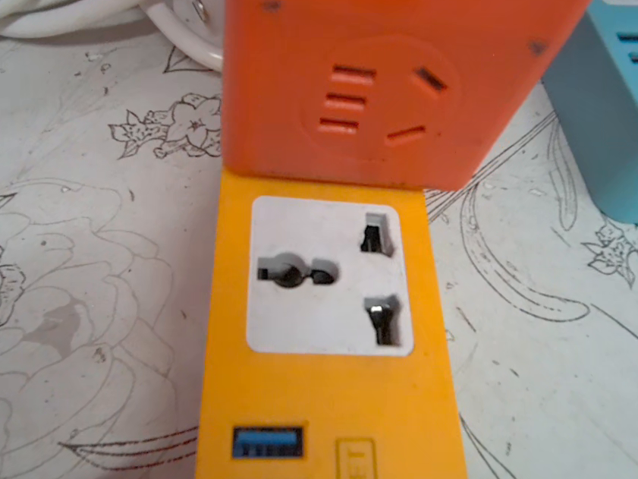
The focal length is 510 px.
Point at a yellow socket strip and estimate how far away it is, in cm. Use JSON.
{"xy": [324, 398], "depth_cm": 8.6}
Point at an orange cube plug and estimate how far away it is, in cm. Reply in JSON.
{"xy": [403, 3], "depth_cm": 7.7}
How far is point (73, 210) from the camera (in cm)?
14.2
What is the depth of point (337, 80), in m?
0.087
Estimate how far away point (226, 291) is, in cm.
9.3
